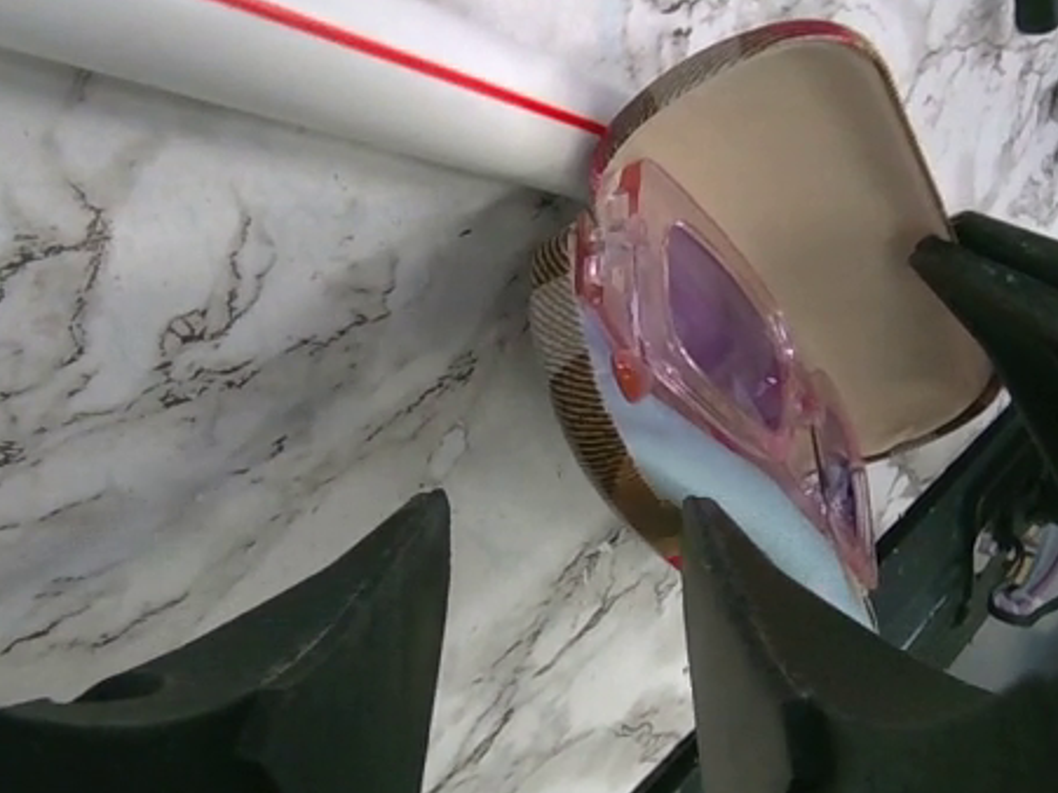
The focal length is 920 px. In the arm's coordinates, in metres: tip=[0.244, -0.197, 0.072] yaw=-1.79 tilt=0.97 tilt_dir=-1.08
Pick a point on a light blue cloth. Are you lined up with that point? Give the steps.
Light blue cloth: at (679, 458)
Going straight down, the gripper lands at: (358, 432)
Offset right in the image ≈ 0.035 m
Offset up in the image ≈ -0.002 m
Image right, in the arm's axes = (cos(yaw), sin(yaw)) = (cos(-1.79), sin(-1.79)) = (-0.217, -0.976)
Image up, in the arm's axes = (-sin(yaw), cos(yaw)) = (0.976, -0.217)
Move = offset right × image right + offset up × image up = 0.035 × (-0.217, -0.976) + (-0.002) × (0.976, -0.217) = (-0.010, -0.034) m
New position = tip + move = (0.244, -0.197) + (-0.010, -0.034) = (0.234, -0.231) m
Distance to move = √((-0.010)² + (-0.034)²) = 0.035 m
Lined up (within 0.02 m)? 0.035 ≥ 0.02, so no
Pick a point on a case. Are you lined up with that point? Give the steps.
Case: at (782, 130)
Going straight down, the gripper lands at: (358, 432)
Offset right in the image ≈ 0.065 m
Offset up in the image ≈ 0.058 m
Image right, in the arm's axes = (cos(yaw), sin(yaw)) = (cos(-1.79), sin(-1.79)) = (-0.217, -0.976)
Image up, in the arm's axes = (-sin(yaw), cos(yaw)) = (0.976, -0.217)
Move = offset right × image right + offset up × image up = 0.065 × (-0.217, -0.976) + 0.058 × (0.976, -0.217) = (0.043, -0.076) m
New position = tip + move = (0.244, -0.197) + (0.043, -0.076) = (0.287, -0.273) m
Distance to move = √(0.043² + (-0.076)²) = 0.087 m
Lined up (within 0.02 m)? 0.087 ≥ 0.02, so no
